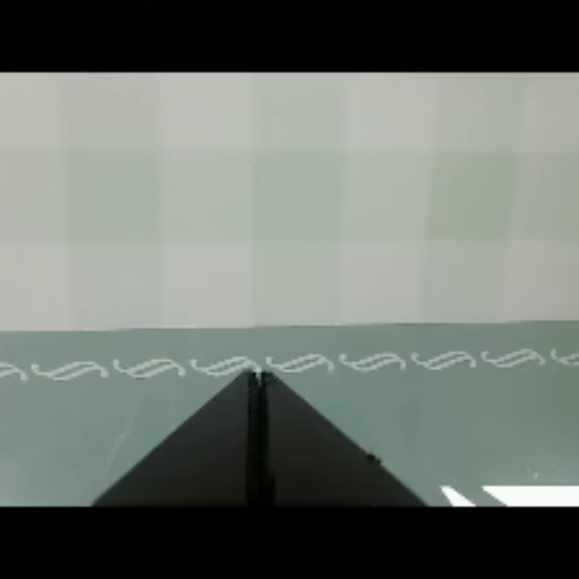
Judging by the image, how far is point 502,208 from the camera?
0.288 metres

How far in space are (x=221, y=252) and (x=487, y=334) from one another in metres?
0.136

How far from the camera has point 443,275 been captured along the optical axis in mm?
293

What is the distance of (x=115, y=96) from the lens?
10.14 inches

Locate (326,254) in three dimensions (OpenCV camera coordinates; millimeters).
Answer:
(26, -21, 284)

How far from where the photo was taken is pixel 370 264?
0.288m

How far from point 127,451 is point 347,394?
4.32 inches

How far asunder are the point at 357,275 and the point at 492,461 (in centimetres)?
12.6

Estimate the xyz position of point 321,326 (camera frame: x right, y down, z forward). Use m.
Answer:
(0.025, 0.013, 0.293)

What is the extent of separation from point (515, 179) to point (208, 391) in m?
0.173

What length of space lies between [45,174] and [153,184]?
0.149ft

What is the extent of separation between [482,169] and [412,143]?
3.5cm

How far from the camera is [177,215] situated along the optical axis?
0.894 ft

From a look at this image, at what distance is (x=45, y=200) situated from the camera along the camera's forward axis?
265 millimetres

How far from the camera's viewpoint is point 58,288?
0.902 ft

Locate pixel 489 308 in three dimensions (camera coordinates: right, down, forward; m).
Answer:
(0.106, 0.005, 0.300)

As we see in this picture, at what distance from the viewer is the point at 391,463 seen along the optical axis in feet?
1.036

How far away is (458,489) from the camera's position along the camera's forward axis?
324mm
